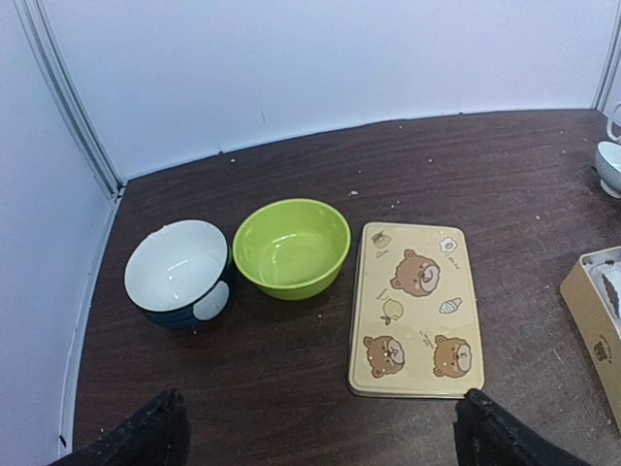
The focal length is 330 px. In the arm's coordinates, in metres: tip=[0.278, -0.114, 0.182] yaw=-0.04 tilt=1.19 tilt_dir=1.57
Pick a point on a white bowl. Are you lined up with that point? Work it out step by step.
White bowl: pixel (178, 271)
Spot straight below the gripper: (342, 463)
Error right in the picture ≈ -0.168 m
Error up in the picture ≈ 0.178 m
Picture right, in the arm's axes = (cos(yaw), sin(yaw)) = (cos(-0.04), sin(-0.04)) = (0.999, -0.040)
Picture up, in the arm's axes = (-sin(yaw), cos(yaw)) = (0.040, 0.999)
Move = error right × picture right + error up × picture up = -0.168 × (0.999, -0.040) + 0.178 × (0.040, 0.999) = (-0.161, 0.185) m
Target = tip + move = (0.278, -0.114) + (-0.161, 0.185) = (0.117, 0.071) m
Distance to move = √((-0.161)² + 0.185²) = 0.245 m
Lined up (within 0.02 m)? 0.245 ≥ 0.02, so no
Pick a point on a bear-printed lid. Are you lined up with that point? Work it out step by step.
Bear-printed lid: pixel (414, 329)
Spot straight below the gripper: (342, 463)
Error right in the picture ≈ 0.069 m
Error up in the picture ≈ 0.111 m
Picture right, in the arm's axes = (cos(yaw), sin(yaw)) = (cos(-0.04), sin(-0.04)) = (0.999, -0.040)
Picture up, in the arm's axes = (-sin(yaw), cos(yaw)) = (0.040, 0.999)
Move = error right × picture right + error up × picture up = 0.069 × (0.999, -0.040) + 0.111 × (0.040, 0.999) = (0.073, 0.108) m
Target = tip + move = (0.278, -0.114) + (0.073, 0.108) = (0.351, -0.006) m
Distance to move = √(0.073² + 0.108²) = 0.130 m
Lined up (within 0.02 m)? 0.130 ≥ 0.02, so no
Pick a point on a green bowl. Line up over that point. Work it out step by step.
Green bowl: pixel (292, 245)
Spot straight below the gripper: (342, 463)
Error right in the picture ≈ -0.047 m
Error up in the picture ≈ 0.217 m
Picture right, in the arm's axes = (cos(yaw), sin(yaw)) = (cos(-0.04), sin(-0.04)) = (0.999, -0.040)
Picture up, in the arm's axes = (-sin(yaw), cos(yaw)) = (0.040, 0.999)
Move = error right × picture right + error up × picture up = -0.047 × (0.999, -0.040) + 0.217 × (0.040, 0.999) = (-0.038, 0.219) m
Target = tip + move = (0.278, -0.114) + (-0.038, 0.219) = (0.240, 0.105) m
Distance to move = √((-0.038)² + 0.219²) = 0.222 m
Already lined up (within 0.02 m)? 0.222 ≥ 0.02, so no
